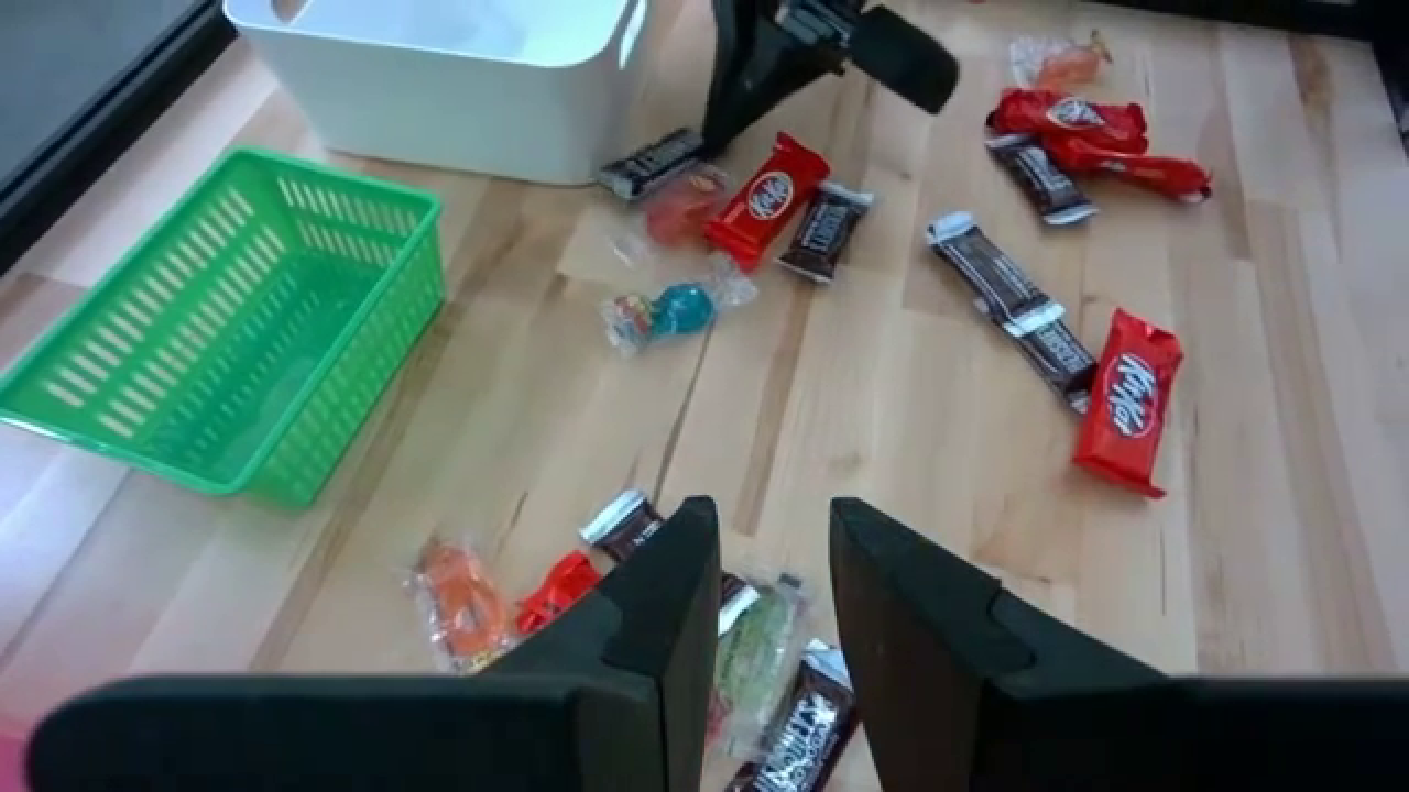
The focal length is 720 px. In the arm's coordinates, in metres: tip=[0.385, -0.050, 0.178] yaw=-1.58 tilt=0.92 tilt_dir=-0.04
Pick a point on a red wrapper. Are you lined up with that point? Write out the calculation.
Red wrapper: pixel (1123, 427)
Spot straight below the gripper: (721, 719)
Offset right in the picture ~ 0.176 m
Offset up in the picture ~ 0.115 m
Picture right, in the arm's axes = (cos(yaw), sin(yaw)) = (cos(-1.58), sin(-1.58)) = (-0.009, -1.000)
Picture up, in the arm's axes = (-sin(yaw), cos(yaw)) = (1.000, -0.009)
Move = offset right * picture right + offset up * picture up = 0.176 * (-0.009, -1.000) + 0.115 * (1.000, -0.009) = (0.113, -0.177) m
Target = tip + move = (0.385, -0.050) + (0.113, -0.177) = (0.498, -0.227) m
Distance to move = sqrt(0.113**2 + (-0.177)**2) = 0.210 m
Lined up (within 0.02 m)? 0.210 >= 0.02, so no
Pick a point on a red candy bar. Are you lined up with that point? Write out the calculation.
Red candy bar: pixel (780, 188)
Spot straight below the gripper: (721, 719)
Offset right in the picture ~ 0.033 m
Offset up in the picture ~ 0.261 m
Picture right, in the arm's axes = (cos(yaw), sin(yaw)) = (cos(-1.58), sin(-1.58)) = (-0.009, -1.000)
Picture up, in the arm's axes = (-sin(yaw), cos(yaw)) = (1.000, -0.009)
Move = offset right * picture right + offset up * picture up = 0.033 * (-0.009, -1.000) + 0.261 * (1.000, -0.009) = (0.261, -0.035) m
Target = tip + move = (0.385, -0.050) + (0.261, -0.035) = (0.646, -0.085) m
Distance to move = sqrt(0.261**2 + (-0.035)**2) = 0.263 m
Lined up (within 0.02 m)? 0.263 >= 0.02, so no
